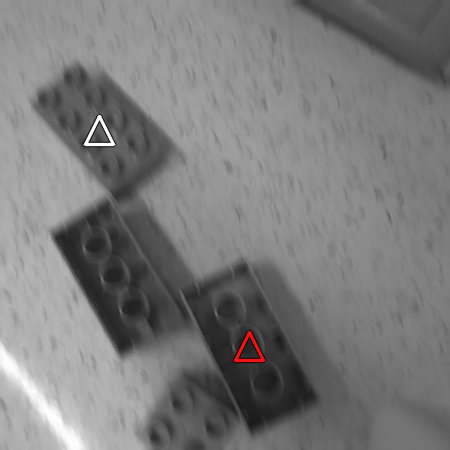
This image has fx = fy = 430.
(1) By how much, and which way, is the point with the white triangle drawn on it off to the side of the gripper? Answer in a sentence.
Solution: That's 3.4 cm to the left.
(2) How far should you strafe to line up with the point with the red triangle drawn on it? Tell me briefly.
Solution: Roughly 3.2 cm to the right.
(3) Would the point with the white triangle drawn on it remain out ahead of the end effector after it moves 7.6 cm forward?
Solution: yep
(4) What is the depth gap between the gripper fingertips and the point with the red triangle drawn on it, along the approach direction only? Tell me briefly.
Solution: Approx. 7.7 cm.
